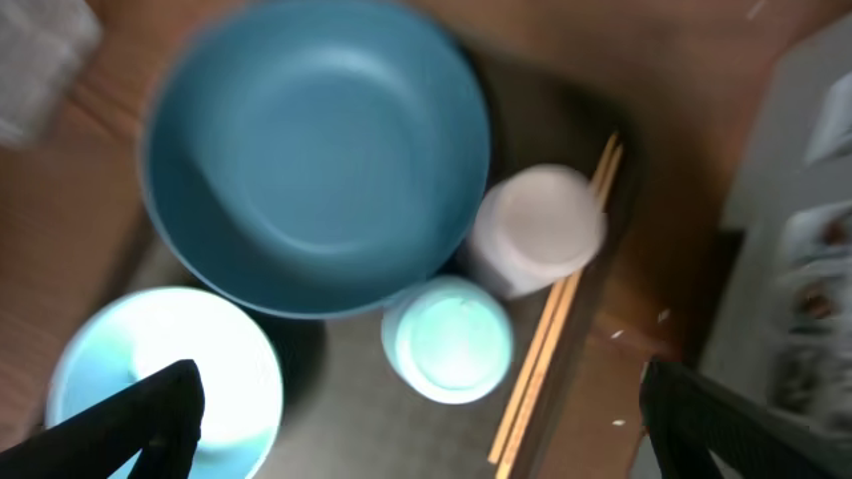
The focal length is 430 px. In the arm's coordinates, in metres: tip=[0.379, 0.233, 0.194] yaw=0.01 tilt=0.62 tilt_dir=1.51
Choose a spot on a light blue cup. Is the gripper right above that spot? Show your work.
Light blue cup: at (447, 338)
Where the gripper would land: (409, 355)
Offset right in the picture ≈ 0.018 m
Offset up in the picture ≈ 0.009 m
Picture right, in the arm's axes = (cos(yaw), sin(yaw)) = (cos(0.01), sin(0.01)) = (1.000, 0.010)
Picture up, in the arm's axes = (-sin(yaw), cos(yaw)) = (-0.010, 1.000)
Move = offset right * picture right + offset up * picture up = 0.018 * (1.000, 0.010) + 0.009 * (-0.010, 1.000) = (0.018, 0.009) m
Target = tip + move = (0.379, 0.233) + (0.018, 0.009) = (0.397, 0.242) m
Length of the move = sqrt(0.018^2 + 0.009^2) = 0.02012 m
Lined up (within 0.02 m)? 0.02012 >= 0.02, so no
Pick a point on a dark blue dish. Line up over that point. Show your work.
Dark blue dish: at (313, 159)
Where the gripper would land: (409, 355)
Offset right in the picture ≈ -0.068 m
Offset up in the picture ≈ 0.127 m
Picture right, in the arm's axes = (cos(yaw), sin(yaw)) = (cos(0.01), sin(0.01)) = (1.000, 0.010)
Picture up, in the arm's axes = (-sin(yaw), cos(yaw)) = (-0.010, 1.000)
Move = offset right * picture right + offset up * picture up = -0.068 * (1.000, 0.010) + 0.127 * (-0.010, 1.000) = (-0.069, 0.126) m
Target = tip + move = (0.379, 0.233) + (-0.069, 0.126) = (0.310, 0.359) m
Length of the move = sqrt((-0.069)^2 + 0.126^2) = 0.144 m
Lined up already (within 0.02 m)? 0.144 >= 0.02, so no
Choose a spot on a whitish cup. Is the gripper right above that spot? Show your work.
Whitish cup: at (541, 228)
Where the gripper would land: (409, 355)
Offset right in the picture ≈ 0.065 m
Offset up in the picture ≈ 0.063 m
Picture right, in the arm's axes = (cos(yaw), sin(yaw)) = (cos(0.01), sin(0.01)) = (1.000, 0.010)
Picture up, in the arm's axes = (-sin(yaw), cos(yaw)) = (-0.010, 1.000)
Move = offset right * picture right + offset up * picture up = 0.065 * (1.000, 0.010) + 0.063 * (-0.010, 1.000) = (0.064, 0.064) m
Target = tip + move = (0.379, 0.233) + (0.064, 0.064) = (0.443, 0.297) m
Length of the move = sqrt(0.064^2 + 0.064^2) = 0.091 m
Lined up (within 0.02 m)? 0.091 >= 0.02, so no
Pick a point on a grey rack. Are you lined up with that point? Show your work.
Grey rack: at (812, 240)
Where the gripper would land: (409, 355)
Offset right in the picture ≈ 0.230 m
Offset up in the picture ≈ 0.064 m
Picture right, in the arm's axes = (cos(yaw), sin(yaw)) = (cos(0.01), sin(0.01)) = (1.000, 0.010)
Picture up, in the arm's axes = (-sin(yaw), cos(yaw)) = (-0.010, 1.000)
Move = offset right * picture right + offset up * picture up = 0.230 * (1.000, 0.010) + 0.064 * (-0.010, 1.000) = (0.229, 0.066) m
Target = tip + move = (0.379, 0.233) + (0.229, 0.066) = (0.608, 0.299) m
Length of the move = sqrt(0.229^2 + 0.066^2) = 0.238 m
Lined up (within 0.02 m)? 0.238 >= 0.02, so no
